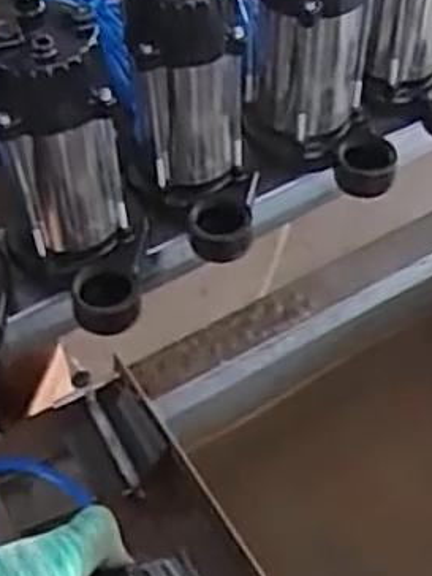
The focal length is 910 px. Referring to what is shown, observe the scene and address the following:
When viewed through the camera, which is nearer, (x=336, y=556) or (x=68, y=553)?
(x=68, y=553)

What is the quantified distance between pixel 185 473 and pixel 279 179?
316 millimetres

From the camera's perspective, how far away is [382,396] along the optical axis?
2.800 feet

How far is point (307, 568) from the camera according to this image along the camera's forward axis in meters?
0.779

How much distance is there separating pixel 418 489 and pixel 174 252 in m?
0.295

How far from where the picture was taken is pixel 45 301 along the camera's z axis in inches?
30.58

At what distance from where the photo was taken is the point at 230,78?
74.0cm

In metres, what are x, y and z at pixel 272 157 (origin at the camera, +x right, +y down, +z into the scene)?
(0.055, -0.126, 0.859)

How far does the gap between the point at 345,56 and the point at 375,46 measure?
0.262ft

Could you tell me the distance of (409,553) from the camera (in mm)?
781

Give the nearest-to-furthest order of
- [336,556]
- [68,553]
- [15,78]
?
[68,553], [15,78], [336,556]

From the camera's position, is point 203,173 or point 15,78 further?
point 203,173

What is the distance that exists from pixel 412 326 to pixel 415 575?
22.4cm

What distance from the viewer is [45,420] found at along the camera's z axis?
27.44 inches

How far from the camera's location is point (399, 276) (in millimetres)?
818

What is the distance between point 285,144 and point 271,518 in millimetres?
336

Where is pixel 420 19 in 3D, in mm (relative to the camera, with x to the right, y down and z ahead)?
(198, -260, 858)

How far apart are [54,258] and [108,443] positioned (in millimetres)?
176

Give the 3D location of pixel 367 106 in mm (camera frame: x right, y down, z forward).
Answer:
(154, -184, 906)

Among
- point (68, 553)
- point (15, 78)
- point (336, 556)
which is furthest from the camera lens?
point (336, 556)

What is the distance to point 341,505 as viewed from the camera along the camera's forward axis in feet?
2.582

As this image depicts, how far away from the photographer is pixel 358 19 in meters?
0.770
